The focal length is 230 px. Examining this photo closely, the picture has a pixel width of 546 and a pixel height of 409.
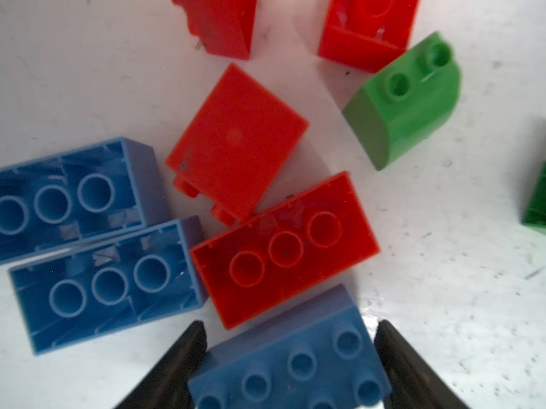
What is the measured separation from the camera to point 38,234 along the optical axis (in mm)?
100

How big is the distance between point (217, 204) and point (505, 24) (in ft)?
0.496

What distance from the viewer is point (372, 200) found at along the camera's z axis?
0.346 ft

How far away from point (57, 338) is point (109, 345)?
0.025m

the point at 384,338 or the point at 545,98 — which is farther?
the point at 545,98

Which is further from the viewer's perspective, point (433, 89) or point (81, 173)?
point (81, 173)

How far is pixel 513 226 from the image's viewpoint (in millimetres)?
103

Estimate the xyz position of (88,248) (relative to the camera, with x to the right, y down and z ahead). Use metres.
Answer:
(-0.064, 0.014, 0.086)

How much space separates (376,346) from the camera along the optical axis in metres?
0.079

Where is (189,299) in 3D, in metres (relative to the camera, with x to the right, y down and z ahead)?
(-0.032, 0.034, 0.092)

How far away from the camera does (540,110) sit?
100mm

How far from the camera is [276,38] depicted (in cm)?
10.4

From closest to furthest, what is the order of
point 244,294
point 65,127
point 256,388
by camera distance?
point 256,388
point 244,294
point 65,127

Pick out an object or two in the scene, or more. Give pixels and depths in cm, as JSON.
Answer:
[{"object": "blue brick", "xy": [288, 368], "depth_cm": 6.8}]

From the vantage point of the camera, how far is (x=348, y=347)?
7.0 centimetres

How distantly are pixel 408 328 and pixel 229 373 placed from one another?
0.088 metres

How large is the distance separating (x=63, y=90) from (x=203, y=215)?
0.081 meters

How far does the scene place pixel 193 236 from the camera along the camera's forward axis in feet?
0.308
